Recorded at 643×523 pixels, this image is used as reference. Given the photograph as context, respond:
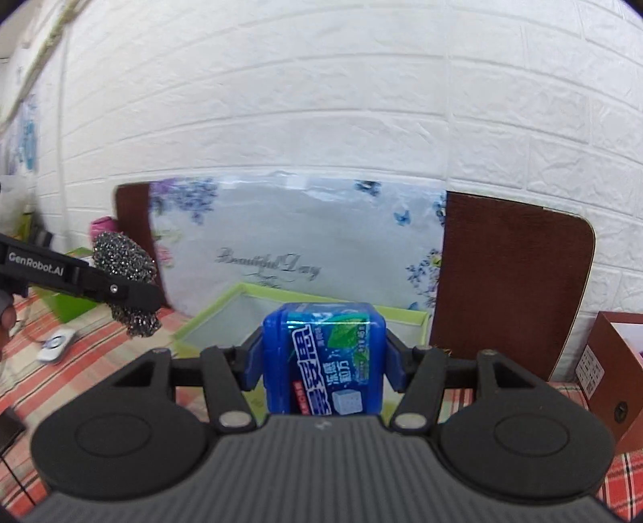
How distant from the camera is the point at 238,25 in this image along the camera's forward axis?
0.34 meters

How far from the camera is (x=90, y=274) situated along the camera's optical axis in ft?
0.39

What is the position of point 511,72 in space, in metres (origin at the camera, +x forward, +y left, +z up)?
(0.251, -0.228, 0.226)

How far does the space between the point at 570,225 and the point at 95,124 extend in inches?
37.07

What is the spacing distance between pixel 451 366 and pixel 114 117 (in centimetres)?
73.5

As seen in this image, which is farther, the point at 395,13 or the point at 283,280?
the point at 283,280

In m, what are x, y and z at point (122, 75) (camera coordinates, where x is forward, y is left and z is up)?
(0.446, 0.432, 0.400)

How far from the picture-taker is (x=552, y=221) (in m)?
0.28

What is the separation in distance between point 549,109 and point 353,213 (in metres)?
0.29

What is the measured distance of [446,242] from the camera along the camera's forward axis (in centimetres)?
33.2

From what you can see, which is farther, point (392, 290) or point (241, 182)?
point (241, 182)

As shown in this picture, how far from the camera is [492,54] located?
0.823ft

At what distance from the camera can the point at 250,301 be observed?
0.46m

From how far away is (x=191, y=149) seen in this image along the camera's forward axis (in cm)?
44.2

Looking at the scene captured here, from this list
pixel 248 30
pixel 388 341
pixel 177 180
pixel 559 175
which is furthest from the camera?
pixel 177 180

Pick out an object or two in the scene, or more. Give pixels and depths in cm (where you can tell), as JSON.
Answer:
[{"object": "light-green box", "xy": [209, 318], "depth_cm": 38.2}, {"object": "scourer", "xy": [123, 255], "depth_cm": 17.9}, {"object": "brown headboard", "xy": [511, 281], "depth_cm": 31.5}, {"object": "brown box", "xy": [615, 374]}]

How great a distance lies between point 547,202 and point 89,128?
0.94 metres

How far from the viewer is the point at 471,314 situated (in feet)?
1.14
